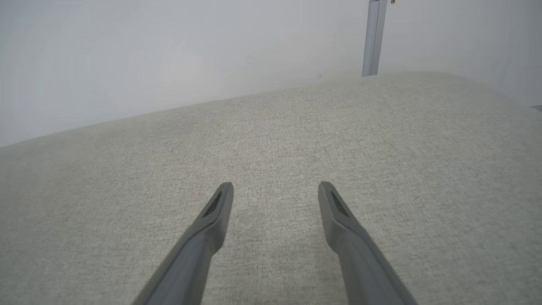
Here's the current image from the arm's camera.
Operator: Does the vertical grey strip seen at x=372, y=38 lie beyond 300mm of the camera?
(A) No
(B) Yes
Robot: B
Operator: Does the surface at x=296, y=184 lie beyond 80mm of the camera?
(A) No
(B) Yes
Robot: B
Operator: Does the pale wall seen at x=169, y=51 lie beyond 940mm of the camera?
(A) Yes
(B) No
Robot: B
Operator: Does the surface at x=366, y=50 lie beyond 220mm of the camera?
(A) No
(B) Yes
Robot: B
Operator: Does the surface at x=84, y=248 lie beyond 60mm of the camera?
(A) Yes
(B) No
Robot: A
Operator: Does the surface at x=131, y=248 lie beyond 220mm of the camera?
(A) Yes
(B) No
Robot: B
